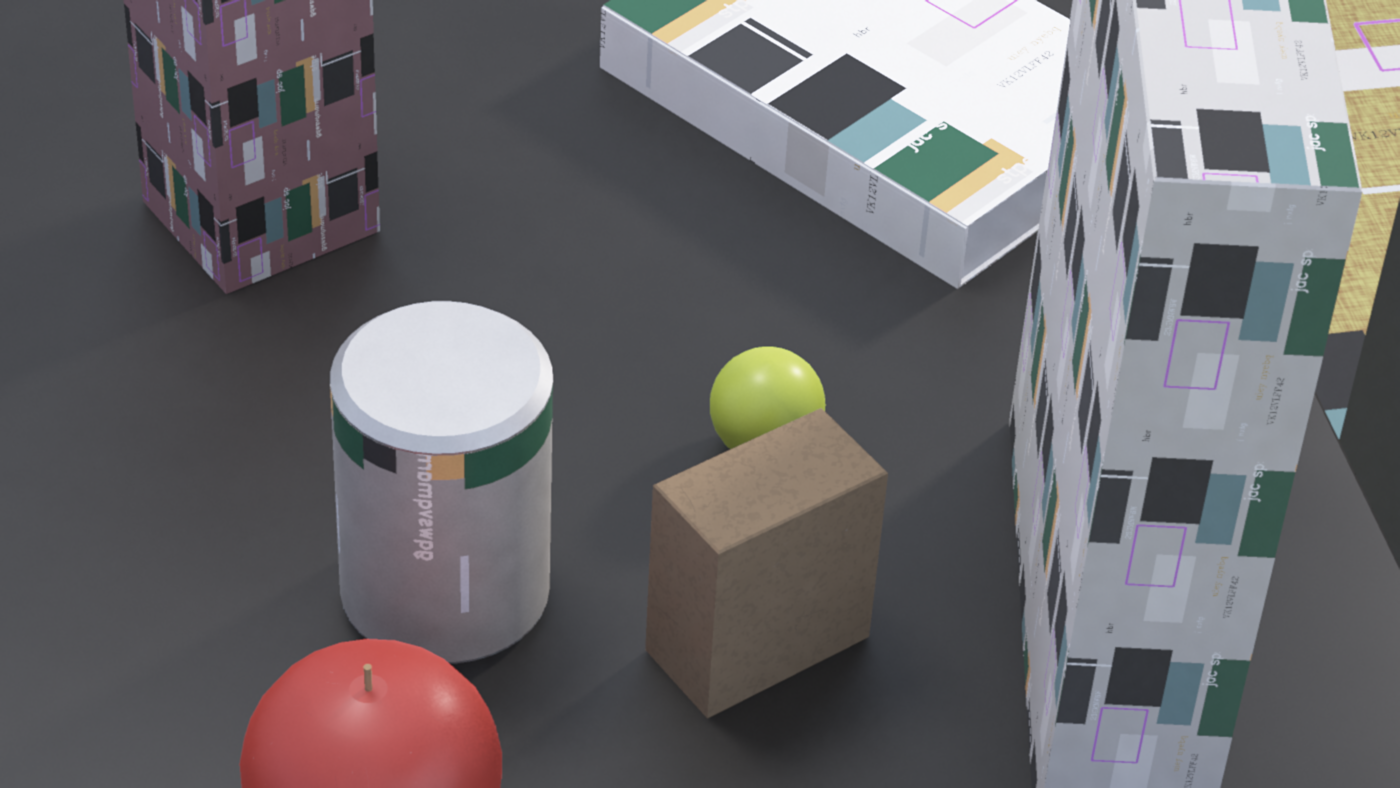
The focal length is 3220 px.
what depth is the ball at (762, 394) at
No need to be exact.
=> 117 centimeters
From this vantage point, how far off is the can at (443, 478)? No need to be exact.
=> 105 centimeters
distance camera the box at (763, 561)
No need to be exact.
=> 107 centimeters
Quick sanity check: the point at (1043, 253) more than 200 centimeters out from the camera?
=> no
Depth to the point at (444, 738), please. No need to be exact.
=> 101 centimeters
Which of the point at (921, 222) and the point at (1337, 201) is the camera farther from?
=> the point at (921, 222)
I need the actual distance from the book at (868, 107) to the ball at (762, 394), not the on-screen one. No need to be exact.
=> 18 centimeters
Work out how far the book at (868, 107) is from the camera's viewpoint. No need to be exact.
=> 131 centimeters
